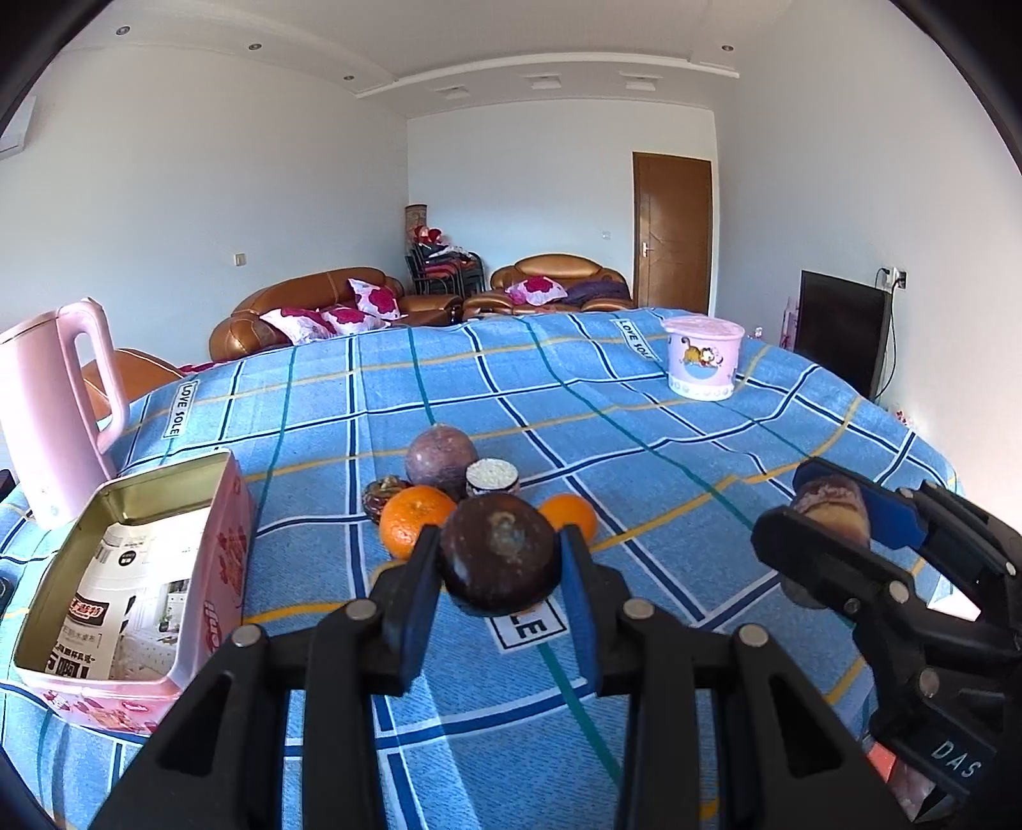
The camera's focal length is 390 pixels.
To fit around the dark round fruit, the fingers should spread 0.034 m.
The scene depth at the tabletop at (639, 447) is 0.313 m.
